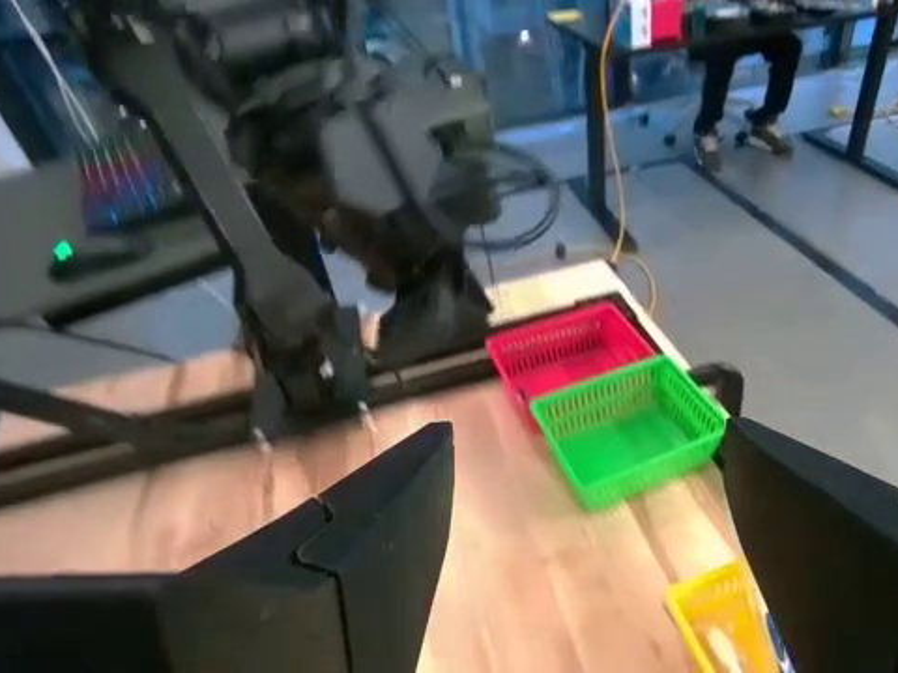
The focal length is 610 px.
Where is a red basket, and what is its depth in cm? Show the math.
Pixel: (586, 343)
Opposite edges: (506, 385), (623, 315)
Apparent span = sqrt((623 - 506)**2 + (385 - 315)**2) = 136 px
True span ~ 15.2 cm
Depth = focal length * true span / apparent span = 610 * 15.2 / 136 = 68.2 cm
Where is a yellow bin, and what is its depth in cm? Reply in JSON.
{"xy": [713, 601], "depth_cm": 42.7}
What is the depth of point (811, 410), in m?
1.75
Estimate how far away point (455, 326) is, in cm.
37.5
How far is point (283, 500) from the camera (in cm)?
57.4
